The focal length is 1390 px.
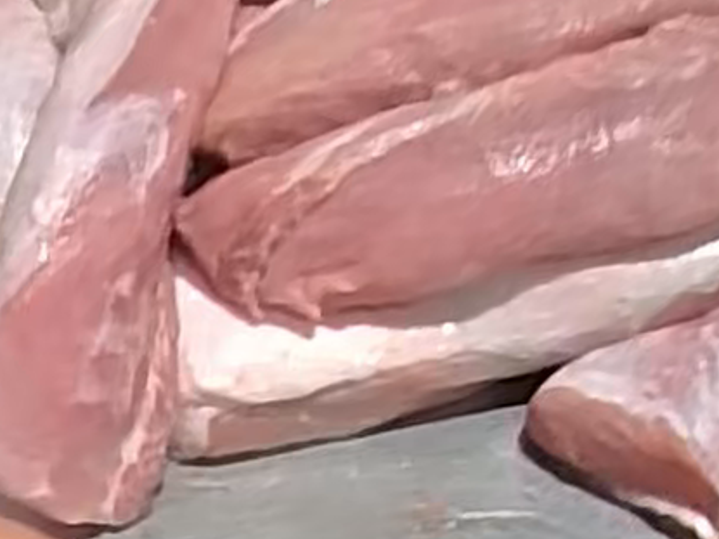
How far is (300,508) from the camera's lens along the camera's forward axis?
2.304 ft

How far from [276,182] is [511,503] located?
0.206 m

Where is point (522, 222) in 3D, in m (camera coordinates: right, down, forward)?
(0.085, -0.024, 0.733)

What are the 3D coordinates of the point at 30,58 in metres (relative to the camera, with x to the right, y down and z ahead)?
(-0.195, -0.125, 0.822)

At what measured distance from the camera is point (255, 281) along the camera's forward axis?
722mm

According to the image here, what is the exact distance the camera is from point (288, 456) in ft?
2.405

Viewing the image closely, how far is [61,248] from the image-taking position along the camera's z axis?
661mm

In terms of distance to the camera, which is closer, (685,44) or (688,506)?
(688,506)

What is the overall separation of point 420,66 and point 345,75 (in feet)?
0.133

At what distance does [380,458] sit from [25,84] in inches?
11.75

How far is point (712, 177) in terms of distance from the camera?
0.748 meters

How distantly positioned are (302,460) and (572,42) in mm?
269

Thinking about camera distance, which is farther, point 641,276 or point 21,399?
point 641,276

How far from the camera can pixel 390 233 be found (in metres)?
0.722

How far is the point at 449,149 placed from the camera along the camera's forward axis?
728 mm

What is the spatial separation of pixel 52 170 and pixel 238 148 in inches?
4.38

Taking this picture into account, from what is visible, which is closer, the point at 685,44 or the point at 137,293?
the point at 137,293

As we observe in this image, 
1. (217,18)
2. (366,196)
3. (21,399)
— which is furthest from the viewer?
(217,18)

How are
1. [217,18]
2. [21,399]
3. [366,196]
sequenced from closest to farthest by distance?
[21,399] < [366,196] < [217,18]

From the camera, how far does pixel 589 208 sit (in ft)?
2.420

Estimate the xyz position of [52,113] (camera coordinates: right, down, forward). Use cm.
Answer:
(-16.0, -8.1, 72.5)

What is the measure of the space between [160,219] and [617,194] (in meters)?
0.240

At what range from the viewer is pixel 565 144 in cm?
74.0
